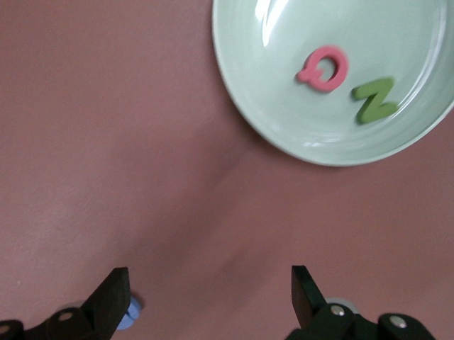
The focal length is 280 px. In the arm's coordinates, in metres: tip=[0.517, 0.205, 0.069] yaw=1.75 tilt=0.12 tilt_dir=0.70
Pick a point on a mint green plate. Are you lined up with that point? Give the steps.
Mint green plate: at (401, 39)
Going straight down, the gripper lands at: (209, 221)
Gap right in the image ~ 0.153 m
Gap up in the image ~ 0.148 m
Image right, in the arm's axes = (cos(yaw), sin(yaw)) = (cos(1.75), sin(1.75)) = (-0.178, 0.984)
Image up, in the arm's axes = (-sin(yaw), cos(yaw)) = (-0.984, -0.178)
Move = gap right * image right + gap up * image up = 0.153 * (-0.178, 0.984) + 0.148 * (-0.984, -0.178) = (-0.173, 0.124) m
Target = tip + move = (0.517, 0.205) + (-0.173, 0.124) = (0.344, 0.329) m
Length of the move = sqrt((-0.173)**2 + 0.124**2) = 0.213 m
Lined up (within 0.02 m)? 0.213 >= 0.02, so no
